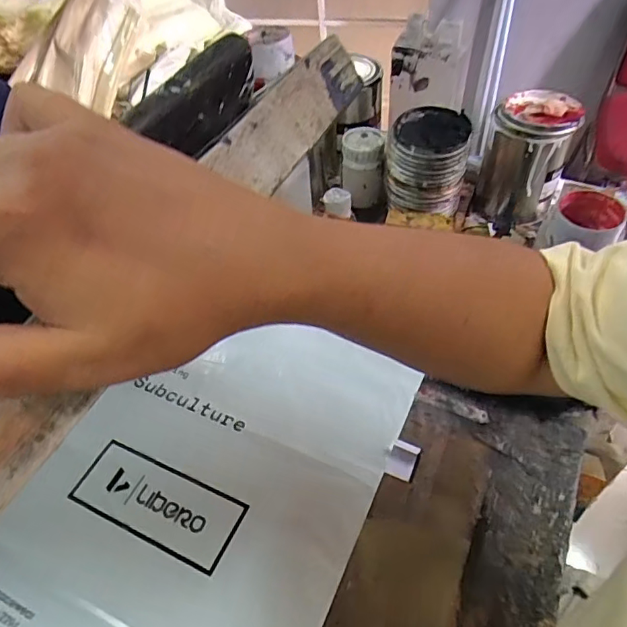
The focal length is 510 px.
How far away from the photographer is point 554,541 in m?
0.471

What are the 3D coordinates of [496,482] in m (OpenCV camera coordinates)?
(0.184, 0.170, 0.511)

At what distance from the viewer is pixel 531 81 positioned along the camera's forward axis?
2.314m

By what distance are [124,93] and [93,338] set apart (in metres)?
1.504

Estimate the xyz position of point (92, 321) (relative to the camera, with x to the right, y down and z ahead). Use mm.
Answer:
(-71, 3, 164)

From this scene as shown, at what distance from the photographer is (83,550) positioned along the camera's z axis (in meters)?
0.495

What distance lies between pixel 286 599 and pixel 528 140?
23.78 inches

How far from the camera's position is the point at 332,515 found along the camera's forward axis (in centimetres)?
50.4

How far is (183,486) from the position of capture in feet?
1.735

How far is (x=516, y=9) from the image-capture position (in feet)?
5.851

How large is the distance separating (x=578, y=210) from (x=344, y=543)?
1.635 ft

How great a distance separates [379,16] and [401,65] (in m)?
1.813

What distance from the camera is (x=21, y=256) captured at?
0.159 meters

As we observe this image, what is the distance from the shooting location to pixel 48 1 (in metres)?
1.624

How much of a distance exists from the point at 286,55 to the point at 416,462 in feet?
1.951

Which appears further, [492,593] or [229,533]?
[229,533]

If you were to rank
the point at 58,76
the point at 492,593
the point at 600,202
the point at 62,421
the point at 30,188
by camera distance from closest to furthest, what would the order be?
the point at 30,188 < the point at 62,421 < the point at 492,593 < the point at 600,202 < the point at 58,76

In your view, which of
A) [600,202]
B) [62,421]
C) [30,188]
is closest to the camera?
[30,188]

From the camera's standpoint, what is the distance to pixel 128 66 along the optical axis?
1.415 metres

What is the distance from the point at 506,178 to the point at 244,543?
1.962 feet

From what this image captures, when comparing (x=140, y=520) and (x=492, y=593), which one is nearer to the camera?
(x=492, y=593)

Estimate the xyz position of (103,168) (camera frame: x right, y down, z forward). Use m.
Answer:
(-0.075, -0.052, 0.182)

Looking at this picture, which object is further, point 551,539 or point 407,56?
point 407,56
